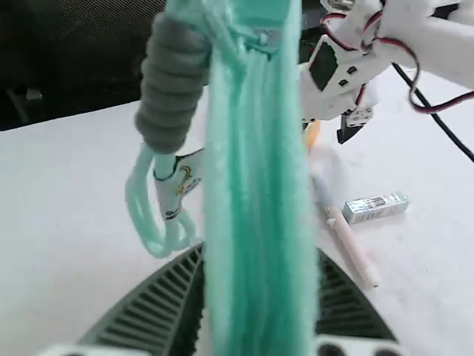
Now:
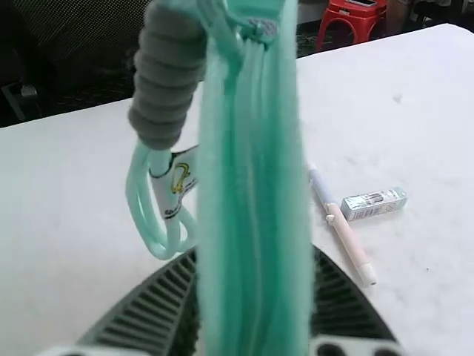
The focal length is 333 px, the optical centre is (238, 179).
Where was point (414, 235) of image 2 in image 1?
[415, 238]
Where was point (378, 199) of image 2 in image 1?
[380, 202]
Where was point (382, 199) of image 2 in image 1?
[384, 202]
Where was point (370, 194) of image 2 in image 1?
[372, 198]
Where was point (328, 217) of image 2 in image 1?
[329, 221]
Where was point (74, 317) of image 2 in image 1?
[77, 317]
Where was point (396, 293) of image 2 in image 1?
[398, 295]
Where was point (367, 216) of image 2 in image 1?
[369, 219]
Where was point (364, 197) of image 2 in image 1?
[365, 201]
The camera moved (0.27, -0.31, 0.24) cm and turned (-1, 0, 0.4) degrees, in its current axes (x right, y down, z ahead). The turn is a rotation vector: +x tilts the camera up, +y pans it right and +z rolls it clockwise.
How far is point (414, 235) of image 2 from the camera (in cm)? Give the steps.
Match in image 1: (415, 238)
Lens distortion: small
Corrected for the turn = (415, 238) rotated by (1, 0, -0.4) degrees = (415, 231)
Shift in y = 231 - 235 = -4 px, too small to triangulate
Depth by eye ≈ 29.4 cm
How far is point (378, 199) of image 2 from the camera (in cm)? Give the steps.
Match in image 1: (380, 202)
Lens distortion: small
Corrected for the turn = (380, 202) rotated by (1, 0, -0.4) degrees = (380, 195)
Shift in y = 195 - 199 = -4 px, too small to triangulate
Depth by eye ≈ 30.7 cm
